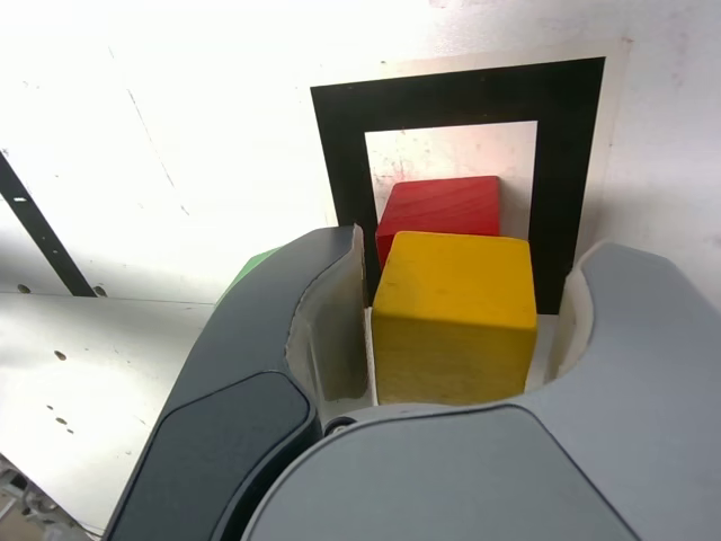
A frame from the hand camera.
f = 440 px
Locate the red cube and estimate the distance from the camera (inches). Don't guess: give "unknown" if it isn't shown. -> <443, 206>, 6.1 in
